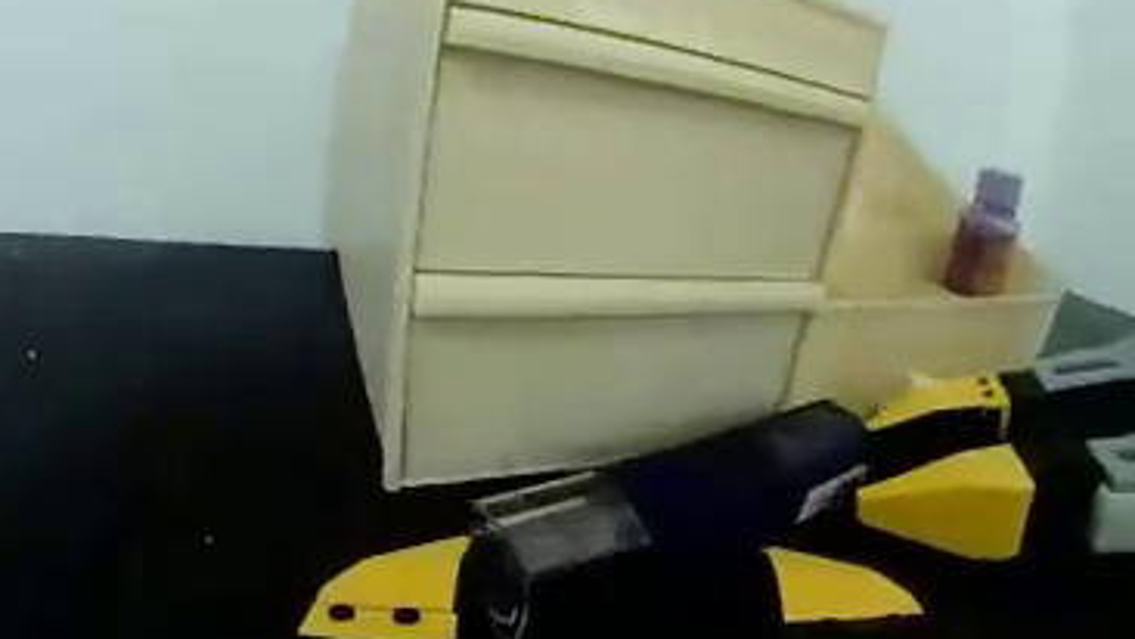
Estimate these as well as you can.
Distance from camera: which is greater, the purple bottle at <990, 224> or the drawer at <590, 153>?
The purple bottle

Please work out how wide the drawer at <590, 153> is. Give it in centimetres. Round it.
Approximately 6 cm

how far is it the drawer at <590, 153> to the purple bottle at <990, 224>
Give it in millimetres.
Approximately 261 mm

